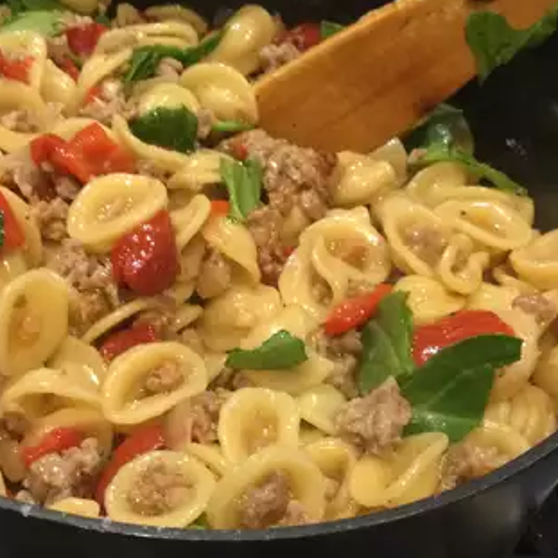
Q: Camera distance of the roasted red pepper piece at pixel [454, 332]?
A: around 52.9 centimeters
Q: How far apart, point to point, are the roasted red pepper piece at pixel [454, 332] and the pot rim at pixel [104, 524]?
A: around 16.4 centimeters
